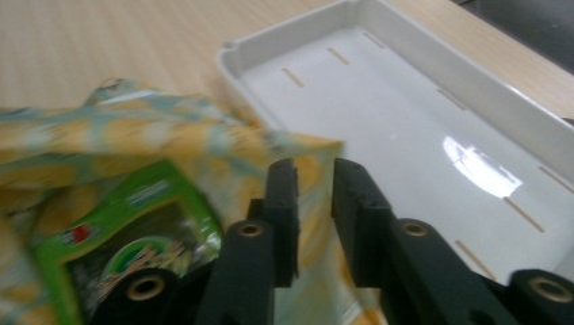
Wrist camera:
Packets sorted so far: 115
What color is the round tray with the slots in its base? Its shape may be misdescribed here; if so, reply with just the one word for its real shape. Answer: Rectangular
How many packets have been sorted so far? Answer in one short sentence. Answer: So far, 115 packets have been sorted.
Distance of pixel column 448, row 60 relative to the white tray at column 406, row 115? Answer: Roughly 73 mm
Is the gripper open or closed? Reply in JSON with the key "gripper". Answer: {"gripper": "open"}
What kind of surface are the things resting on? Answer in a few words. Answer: A light wood-look tabletop
